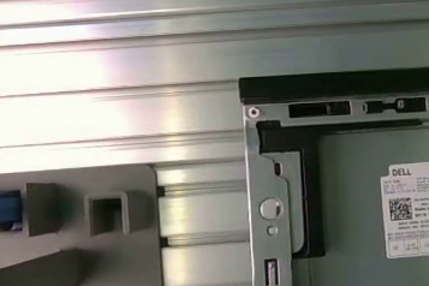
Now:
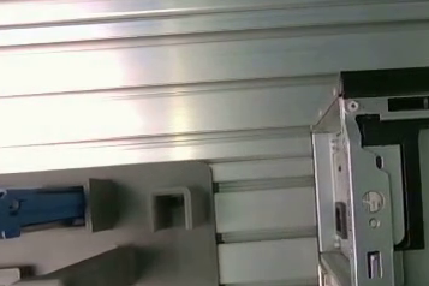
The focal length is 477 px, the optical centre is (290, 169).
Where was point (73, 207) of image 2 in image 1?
[10, 211]
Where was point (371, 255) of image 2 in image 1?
[269, 262]
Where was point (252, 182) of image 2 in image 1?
[197, 185]
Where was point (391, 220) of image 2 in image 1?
[289, 227]
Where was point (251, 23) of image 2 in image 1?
[197, 26]
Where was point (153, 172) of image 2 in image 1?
[97, 176]
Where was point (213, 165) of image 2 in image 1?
[158, 168]
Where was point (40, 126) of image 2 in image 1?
out of view
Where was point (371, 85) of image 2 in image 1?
[272, 92]
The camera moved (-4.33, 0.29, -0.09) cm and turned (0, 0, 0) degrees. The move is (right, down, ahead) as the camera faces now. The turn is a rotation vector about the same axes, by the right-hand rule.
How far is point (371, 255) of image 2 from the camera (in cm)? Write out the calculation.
Match in image 1: (269, 262)
Lens distortion: small
Without the rotation = (269, 262) rotated by (0, 0, 0) degrees = (269, 262)
Shift in x = 269 - 371 = -102 px
Pixels from centre = 269 - 290 = -21 px
Depth = (focal length · move right - pixels from centre · move ahead) / shift = (477 · (-4.33) - (-21) · (-0.09)) / (-102) = (-2065.41 - 1.89) / (-102) = -2067.3 / (-102) = 20.3 cm
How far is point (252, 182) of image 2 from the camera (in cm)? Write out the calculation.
Match in image 1: (197, 185)
Lens distortion: small
Without the rotation = (197, 185) rotated by (0, 0, 0) degrees = (197, 185)
Shift in x = 197 - 252 = -55 px
Pixels from centre = 197 - 290 = -93 px
Depth = (focal length · move right - pixels from centre · move ahead) / shift = (477 · (-4.33) - (-93) · (-0.09)) / (-55) = (-2065.41 - 8.37) / (-55) = -2073.78 / (-55) = 37.7 cm
